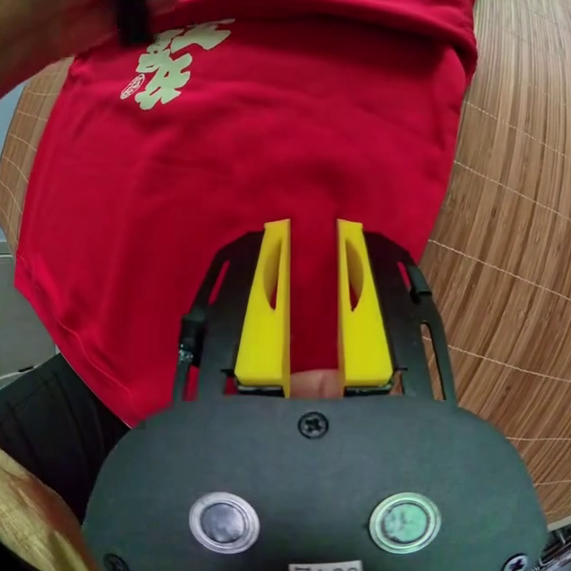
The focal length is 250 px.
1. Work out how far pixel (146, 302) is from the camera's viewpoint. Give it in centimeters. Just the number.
18.9
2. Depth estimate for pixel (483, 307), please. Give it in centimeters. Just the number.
13.3
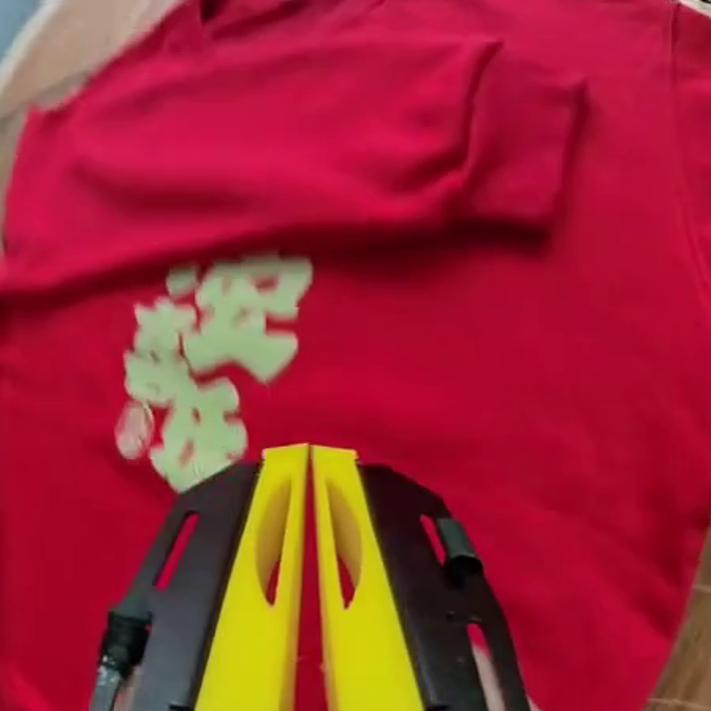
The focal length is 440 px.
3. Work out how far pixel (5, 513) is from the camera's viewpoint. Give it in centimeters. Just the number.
30.0
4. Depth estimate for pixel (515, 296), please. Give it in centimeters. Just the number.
20.3
